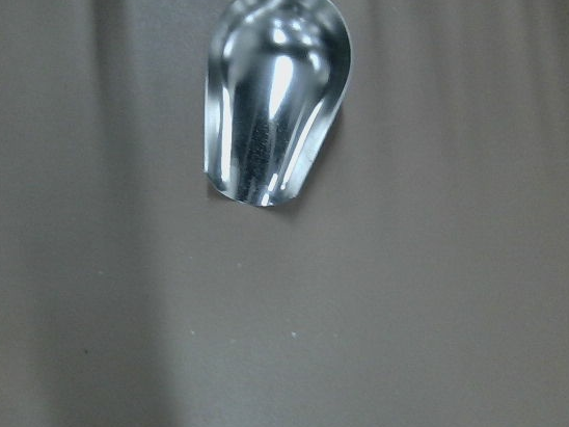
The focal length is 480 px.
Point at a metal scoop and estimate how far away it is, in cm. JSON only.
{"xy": [279, 62], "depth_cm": 33.6}
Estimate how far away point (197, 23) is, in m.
0.358
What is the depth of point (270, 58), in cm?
33.5
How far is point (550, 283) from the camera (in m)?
0.367
